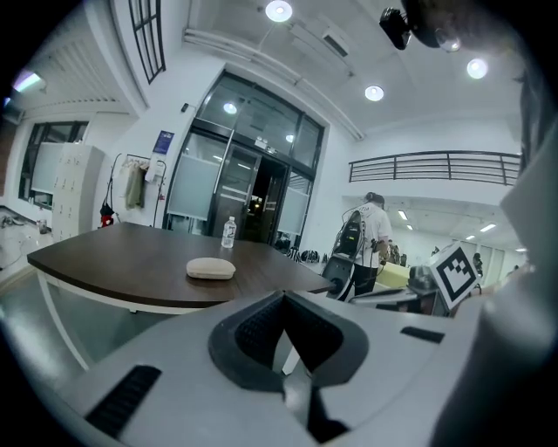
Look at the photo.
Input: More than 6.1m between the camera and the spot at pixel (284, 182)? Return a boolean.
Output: false
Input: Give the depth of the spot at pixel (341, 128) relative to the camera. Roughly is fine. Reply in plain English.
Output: About 3.7m.
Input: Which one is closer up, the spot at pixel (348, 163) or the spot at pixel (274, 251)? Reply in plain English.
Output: The spot at pixel (274, 251) is closer.
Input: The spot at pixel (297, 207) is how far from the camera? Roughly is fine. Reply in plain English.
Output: The camera is 3.7m from the spot at pixel (297, 207).
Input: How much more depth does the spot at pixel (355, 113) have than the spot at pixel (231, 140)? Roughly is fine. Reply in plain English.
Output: Depth difference is 0.5m.
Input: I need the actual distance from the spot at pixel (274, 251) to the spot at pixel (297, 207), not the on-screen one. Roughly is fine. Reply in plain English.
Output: ~2.7m
